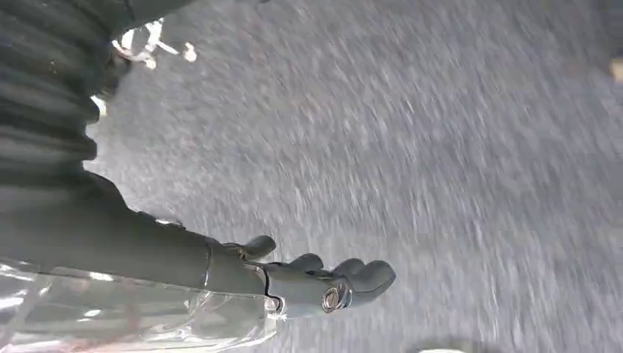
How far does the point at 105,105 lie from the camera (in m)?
1.459

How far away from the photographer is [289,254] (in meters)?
0.985

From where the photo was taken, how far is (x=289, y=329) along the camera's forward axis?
3.494ft
